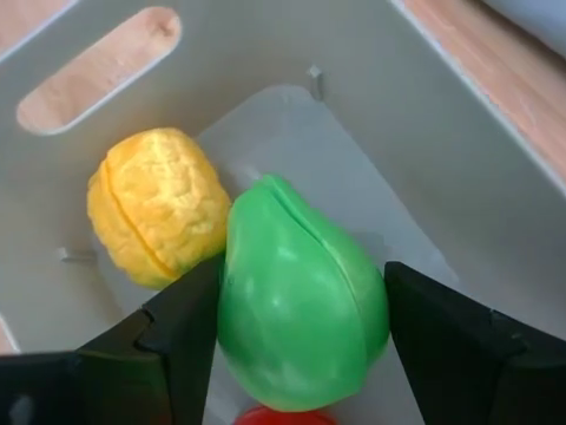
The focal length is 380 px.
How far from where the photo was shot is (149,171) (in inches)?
4.57

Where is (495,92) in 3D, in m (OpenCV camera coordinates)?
(0.084, -0.047, 0.152)

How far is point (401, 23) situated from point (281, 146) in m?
0.080

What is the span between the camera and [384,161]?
0.481 ft

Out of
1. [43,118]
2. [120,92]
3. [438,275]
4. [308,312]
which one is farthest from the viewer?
[43,118]

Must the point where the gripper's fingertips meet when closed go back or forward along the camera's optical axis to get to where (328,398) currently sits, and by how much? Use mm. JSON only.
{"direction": "back", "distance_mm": 19}

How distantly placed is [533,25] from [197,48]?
12.6 cm

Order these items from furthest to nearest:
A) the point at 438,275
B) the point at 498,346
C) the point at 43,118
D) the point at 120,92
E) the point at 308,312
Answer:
the point at 43,118 > the point at 438,275 > the point at 120,92 > the point at 308,312 > the point at 498,346

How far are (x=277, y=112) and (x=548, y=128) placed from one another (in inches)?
4.14

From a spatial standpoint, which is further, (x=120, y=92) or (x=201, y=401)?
(x=120, y=92)

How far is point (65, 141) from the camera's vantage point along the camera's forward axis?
0.124 m

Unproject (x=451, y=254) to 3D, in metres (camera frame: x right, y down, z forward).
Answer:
(0.061, 0.015, 0.140)

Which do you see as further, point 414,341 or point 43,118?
point 43,118

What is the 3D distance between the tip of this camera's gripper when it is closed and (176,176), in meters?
0.052

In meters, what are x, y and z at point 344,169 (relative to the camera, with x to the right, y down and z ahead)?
(0.025, -0.017, 0.155)

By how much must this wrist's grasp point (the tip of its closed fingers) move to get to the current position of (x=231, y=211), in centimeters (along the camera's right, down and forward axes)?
(-2.3, -2.0, 0.3)

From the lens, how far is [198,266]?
101 mm

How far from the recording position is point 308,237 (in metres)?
0.098

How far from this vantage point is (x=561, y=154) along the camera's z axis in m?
0.145

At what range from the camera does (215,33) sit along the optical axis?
12.3 centimetres

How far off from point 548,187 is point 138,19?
0.185 m

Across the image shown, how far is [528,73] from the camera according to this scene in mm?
151

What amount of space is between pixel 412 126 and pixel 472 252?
49mm

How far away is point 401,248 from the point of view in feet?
0.482

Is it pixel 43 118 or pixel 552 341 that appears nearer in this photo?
pixel 552 341

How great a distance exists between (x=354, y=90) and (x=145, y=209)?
0.079 m

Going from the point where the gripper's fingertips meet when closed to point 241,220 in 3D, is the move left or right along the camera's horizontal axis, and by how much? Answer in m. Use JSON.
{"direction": "left", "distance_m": 0.020}
